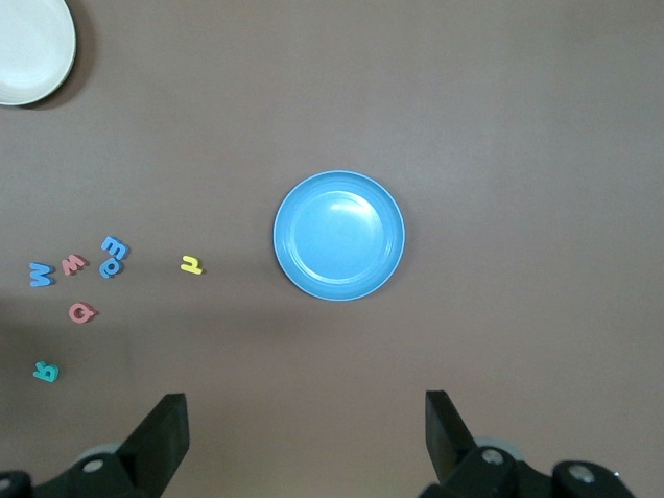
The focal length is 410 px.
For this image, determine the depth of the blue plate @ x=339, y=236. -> Its depth is about 24.8 in.
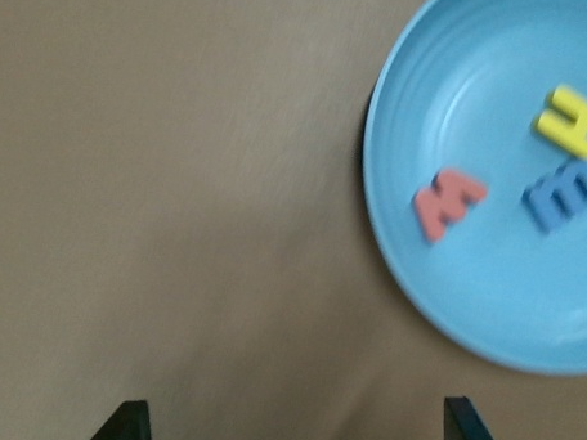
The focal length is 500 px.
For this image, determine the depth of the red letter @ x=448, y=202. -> Its depth is about 9.2 in.
